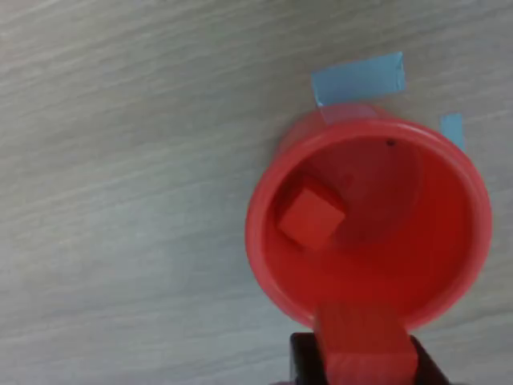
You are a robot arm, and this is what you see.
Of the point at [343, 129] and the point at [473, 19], the point at [473, 19] is lower.
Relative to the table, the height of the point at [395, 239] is 0.017 meters.
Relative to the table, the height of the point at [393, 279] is 0.047 meters.
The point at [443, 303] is 0.074 meters above the table.
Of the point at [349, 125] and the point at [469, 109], the point at [349, 125] is higher.
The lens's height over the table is 0.247 meters.
